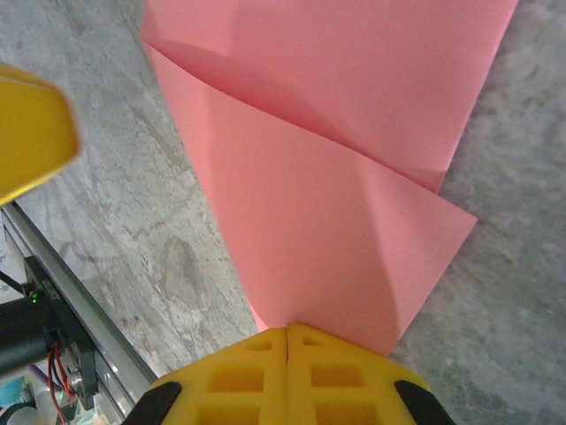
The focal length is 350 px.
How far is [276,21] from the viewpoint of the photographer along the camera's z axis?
7.8cm

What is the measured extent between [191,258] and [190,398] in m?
0.074

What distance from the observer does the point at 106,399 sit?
27.1 centimetres

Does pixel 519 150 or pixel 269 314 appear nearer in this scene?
pixel 519 150

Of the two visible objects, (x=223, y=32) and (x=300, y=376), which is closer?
(x=300, y=376)

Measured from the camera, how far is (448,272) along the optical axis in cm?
6.3

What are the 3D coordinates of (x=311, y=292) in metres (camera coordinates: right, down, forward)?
(0.007, 0.020, 0.085)

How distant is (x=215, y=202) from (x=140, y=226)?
0.221ft

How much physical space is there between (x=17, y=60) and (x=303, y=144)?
0.318 m

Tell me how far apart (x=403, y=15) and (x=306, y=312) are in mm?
68

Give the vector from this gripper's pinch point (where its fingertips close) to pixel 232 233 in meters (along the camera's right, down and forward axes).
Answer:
(-0.017, -0.029, 0.012)

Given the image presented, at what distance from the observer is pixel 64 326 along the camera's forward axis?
29.2 cm

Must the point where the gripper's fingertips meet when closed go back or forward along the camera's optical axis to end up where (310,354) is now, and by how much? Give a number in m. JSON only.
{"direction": "back", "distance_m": 0.019}

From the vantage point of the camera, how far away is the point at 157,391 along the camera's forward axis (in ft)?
0.201

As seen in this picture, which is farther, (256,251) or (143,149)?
(143,149)

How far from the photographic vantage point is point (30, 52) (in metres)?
0.244

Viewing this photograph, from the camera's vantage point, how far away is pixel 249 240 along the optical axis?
0.100m

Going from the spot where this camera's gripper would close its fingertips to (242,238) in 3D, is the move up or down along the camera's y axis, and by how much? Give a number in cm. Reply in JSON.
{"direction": "up", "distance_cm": 2.8}

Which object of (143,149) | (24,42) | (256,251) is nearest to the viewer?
(256,251)

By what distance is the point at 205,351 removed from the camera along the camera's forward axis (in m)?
0.135

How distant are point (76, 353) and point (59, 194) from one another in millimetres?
128

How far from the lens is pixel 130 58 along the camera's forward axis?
13.6 cm

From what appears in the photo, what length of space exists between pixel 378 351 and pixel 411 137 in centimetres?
4.6

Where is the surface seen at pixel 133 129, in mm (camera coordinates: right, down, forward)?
(-64, -35, 146)

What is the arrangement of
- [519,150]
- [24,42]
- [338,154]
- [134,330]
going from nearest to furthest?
[519,150], [338,154], [134,330], [24,42]

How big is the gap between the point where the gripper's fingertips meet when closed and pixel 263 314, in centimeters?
1.2

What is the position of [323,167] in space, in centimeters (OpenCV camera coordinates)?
(0.9, -1.0, 7.6)
